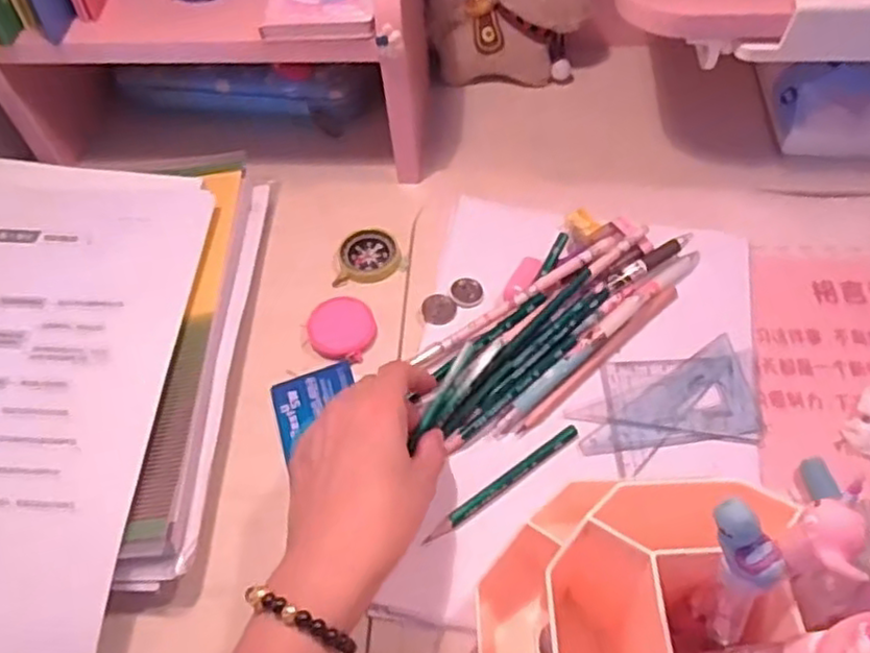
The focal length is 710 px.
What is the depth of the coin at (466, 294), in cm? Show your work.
Edge pixels: (449, 292), (483, 292)
Real size across the view ~ 2.4 cm
Size in pixels = 483 - 449 = 34 px
Depth = focal length * real size / size in pixels = 710 * 2.4 / 34 = 50.1 cm
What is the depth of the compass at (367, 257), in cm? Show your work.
Edge pixels: (336, 258), (403, 258)
Real size across the view ~ 4.9 cm
Size in pixels = 403 - 336 = 67 px
Depth = focal length * real size / size in pixels = 710 * 4.9 / 67 = 51.9 cm
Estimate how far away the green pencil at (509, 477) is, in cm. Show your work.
Edge pixels: (422, 543), (576, 429)
Real size across the view ~ 11.2 cm
Size in pixels = sqrt((576 - 422)**2 + (543 - 429)**2) = 192 px
Depth = focal length * real size / size in pixels = 710 * 11.2 / 192 = 41.4 cm
